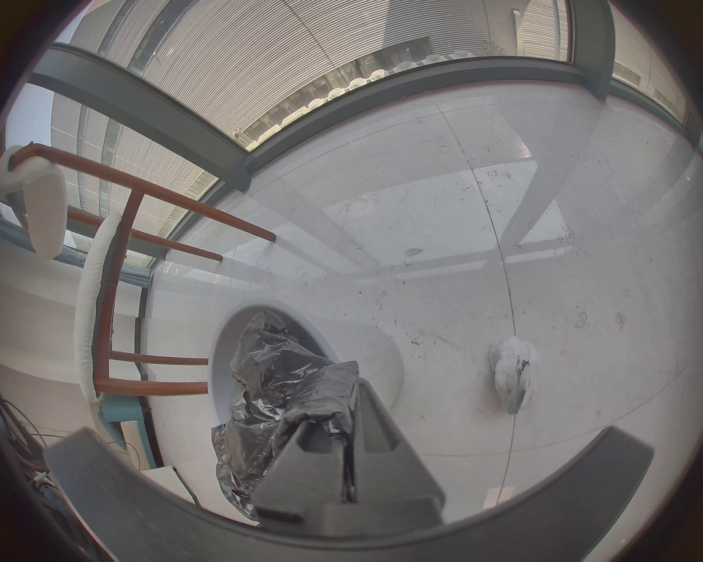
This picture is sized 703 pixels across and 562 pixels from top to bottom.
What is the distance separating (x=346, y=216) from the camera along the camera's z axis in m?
0.458

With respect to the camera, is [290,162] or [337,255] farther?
[290,162]

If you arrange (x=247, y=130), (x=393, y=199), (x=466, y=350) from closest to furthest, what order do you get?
(x=466, y=350) → (x=393, y=199) → (x=247, y=130)

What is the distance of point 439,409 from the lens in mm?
278

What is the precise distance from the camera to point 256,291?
1.790 ft

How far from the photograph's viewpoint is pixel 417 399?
29.9cm

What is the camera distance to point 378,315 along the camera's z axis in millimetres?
371

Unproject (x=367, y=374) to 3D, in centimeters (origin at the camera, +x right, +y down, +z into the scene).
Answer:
(3.2, 18.2, 35.0)

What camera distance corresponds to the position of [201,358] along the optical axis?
0.596 meters

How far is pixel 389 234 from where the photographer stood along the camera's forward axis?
0.399m

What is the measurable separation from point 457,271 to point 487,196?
181 millimetres

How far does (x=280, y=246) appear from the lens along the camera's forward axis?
1.760ft

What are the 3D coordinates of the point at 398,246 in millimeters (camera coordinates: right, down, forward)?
(98, -74, 385)

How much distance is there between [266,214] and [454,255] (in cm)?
59.7

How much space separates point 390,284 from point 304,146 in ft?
2.110

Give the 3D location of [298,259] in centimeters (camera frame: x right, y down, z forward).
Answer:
(-13.9, -6.2, 49.4)

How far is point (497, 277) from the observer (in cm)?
29.1

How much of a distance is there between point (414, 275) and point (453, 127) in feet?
1.411

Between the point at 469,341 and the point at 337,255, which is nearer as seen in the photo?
the point at 469,341

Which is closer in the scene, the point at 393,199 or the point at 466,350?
the point at 466,350

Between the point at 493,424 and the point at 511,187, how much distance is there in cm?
46.3

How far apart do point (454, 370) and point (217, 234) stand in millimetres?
1022

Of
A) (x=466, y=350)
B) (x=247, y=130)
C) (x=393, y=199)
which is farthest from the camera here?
(x=247, y=130)
